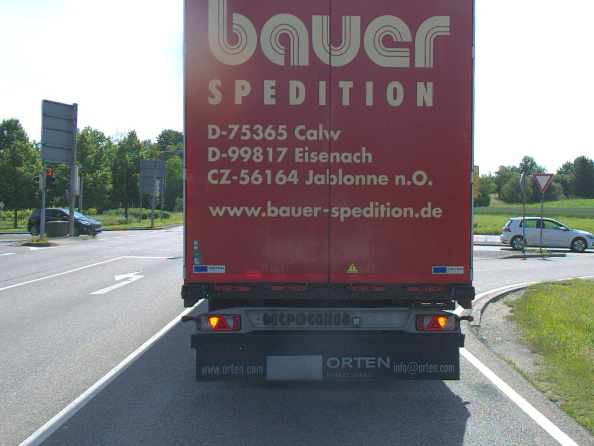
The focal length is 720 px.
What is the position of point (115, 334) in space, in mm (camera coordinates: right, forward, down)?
(-2295, 9316, 1345)

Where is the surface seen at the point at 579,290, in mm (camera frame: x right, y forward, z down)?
(6295, 15880, 1427)

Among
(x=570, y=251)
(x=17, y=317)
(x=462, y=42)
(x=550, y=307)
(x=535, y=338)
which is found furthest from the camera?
(x=570, y=251)

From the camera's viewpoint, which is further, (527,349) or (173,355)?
(527,349)

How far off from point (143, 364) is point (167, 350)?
0.82 meters

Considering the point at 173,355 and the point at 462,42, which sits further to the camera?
the point at 173,355

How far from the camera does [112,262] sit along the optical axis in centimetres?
2133

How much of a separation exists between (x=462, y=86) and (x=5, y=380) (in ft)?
15.7

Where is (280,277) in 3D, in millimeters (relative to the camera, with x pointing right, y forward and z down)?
(-142, 6274, 446)

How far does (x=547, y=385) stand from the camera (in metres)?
6.74

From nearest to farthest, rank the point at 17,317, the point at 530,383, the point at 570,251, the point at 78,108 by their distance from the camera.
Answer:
the point at 530,383, the point at 17,317, the point at 570,251, the point at 78,108

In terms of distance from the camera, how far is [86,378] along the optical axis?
6.82 m

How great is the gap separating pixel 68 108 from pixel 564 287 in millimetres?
27461

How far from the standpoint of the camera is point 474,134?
21.2 feet

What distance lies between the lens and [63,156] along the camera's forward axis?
36150 mm

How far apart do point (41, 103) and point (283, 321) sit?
3119 cm

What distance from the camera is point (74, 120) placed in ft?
120

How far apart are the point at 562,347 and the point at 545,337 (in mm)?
866

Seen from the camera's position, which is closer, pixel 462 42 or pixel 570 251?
pixel 462 42

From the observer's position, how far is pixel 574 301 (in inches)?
555

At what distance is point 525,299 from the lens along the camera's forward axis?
1366 centimetres

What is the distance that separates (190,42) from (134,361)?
3.31 meters

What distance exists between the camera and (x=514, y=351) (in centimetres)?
869
